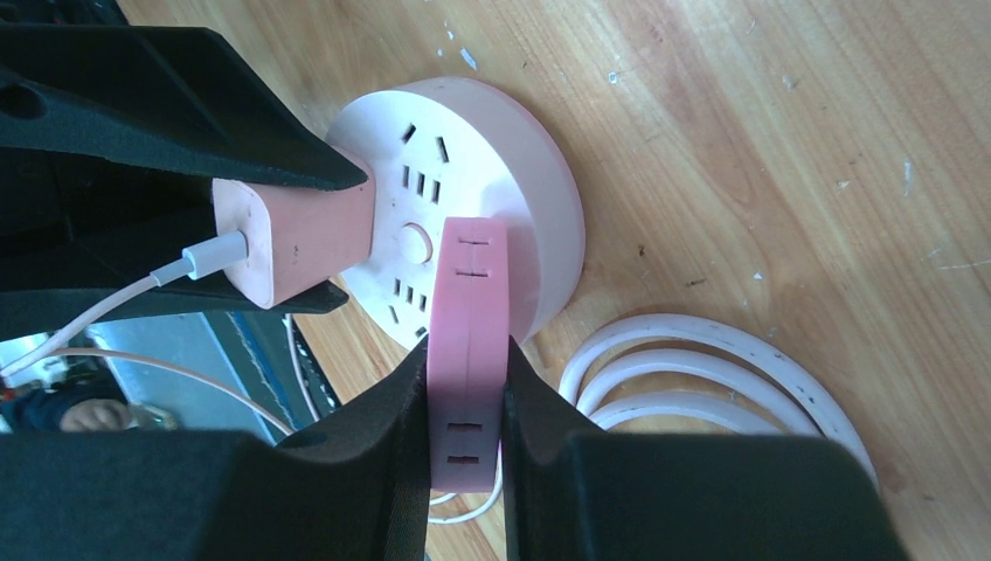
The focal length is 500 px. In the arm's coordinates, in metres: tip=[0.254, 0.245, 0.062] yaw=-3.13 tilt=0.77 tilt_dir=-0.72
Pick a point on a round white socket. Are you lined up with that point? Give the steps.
Round white socket: pixel (459, 152)
Where the gripper would land if it went straight down: (550, 293)
Error right in the image ≈ -0.012 m
Error up in the image ≈ 0.053 m
Image right, in the arm's axes = (cos(yaw), sin(yaw)) = (cos(-3.13), sin(-3.13)) = (-1.000, -0.012)
Image up, in the arm's axes = (-sin(yaw), cos(yaw)) = (0.012, -1.000)
Move = error right × image right + error up × image up = -0.012 × (-1.000, -0.012) + 0.053 × (0.012, -1.000) = (0.013, -0.053) m
Target = tip + move = (0.254, 0.245) + (0.013, -0.053) = (0.267, 0.192) m
Length of the move = √(0.013² + (-0.053)²) = 0.055 m
Lined up (within 0.02 m)? 0.055 ≥ 0.02, so no
